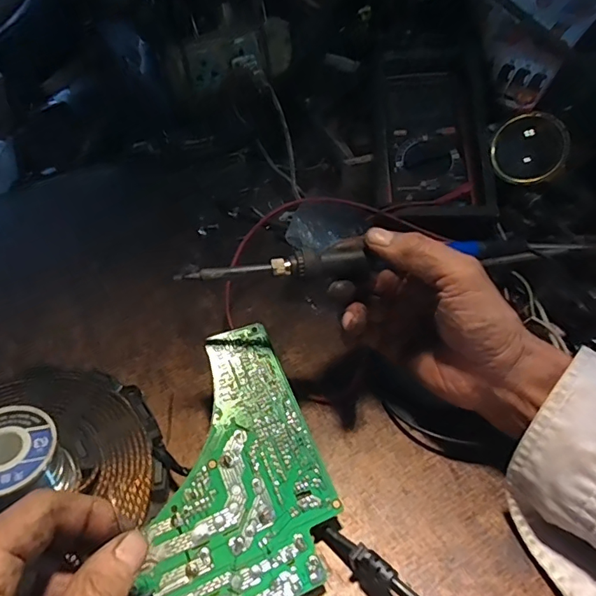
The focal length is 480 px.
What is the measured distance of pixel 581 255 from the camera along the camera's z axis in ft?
1.363

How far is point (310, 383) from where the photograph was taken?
1.205 ft

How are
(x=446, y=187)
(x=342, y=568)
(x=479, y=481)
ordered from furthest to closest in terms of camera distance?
(x=446, y=187) → (x=479, y=481) → (x=342, y=568)

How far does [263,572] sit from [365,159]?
40.4 cm

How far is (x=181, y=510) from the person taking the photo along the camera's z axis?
0.271 meters

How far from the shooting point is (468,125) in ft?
1.596

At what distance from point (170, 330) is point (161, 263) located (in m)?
0.085

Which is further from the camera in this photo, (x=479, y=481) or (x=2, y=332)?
(x=2, y=332)

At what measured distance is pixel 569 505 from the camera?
26.0 cm

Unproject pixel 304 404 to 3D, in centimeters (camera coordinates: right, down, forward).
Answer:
(0.4, 7.9, 35.7)

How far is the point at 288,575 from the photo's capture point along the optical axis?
0.265 m

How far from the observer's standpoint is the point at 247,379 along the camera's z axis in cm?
31.8

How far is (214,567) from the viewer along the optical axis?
0.260 metres

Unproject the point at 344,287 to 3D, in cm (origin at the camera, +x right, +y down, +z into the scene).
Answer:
(2.9, -0.7, 29.9)

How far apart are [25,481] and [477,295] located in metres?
0.262

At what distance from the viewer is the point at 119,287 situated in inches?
17.28

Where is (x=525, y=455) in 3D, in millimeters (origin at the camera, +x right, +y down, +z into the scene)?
(130, 90, 275)

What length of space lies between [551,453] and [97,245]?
16.95 inches

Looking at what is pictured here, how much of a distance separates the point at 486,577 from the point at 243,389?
0.180 meters

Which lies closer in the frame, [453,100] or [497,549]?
[497,549]

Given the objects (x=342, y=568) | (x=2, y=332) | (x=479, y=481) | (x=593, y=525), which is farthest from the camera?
(x=2, y=332)
